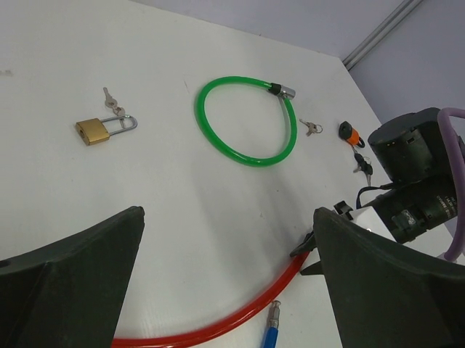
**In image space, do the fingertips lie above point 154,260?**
yes

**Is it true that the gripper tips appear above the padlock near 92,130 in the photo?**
no

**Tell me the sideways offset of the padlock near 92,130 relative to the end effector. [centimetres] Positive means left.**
+16.1

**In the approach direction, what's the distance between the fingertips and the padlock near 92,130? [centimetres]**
17.1

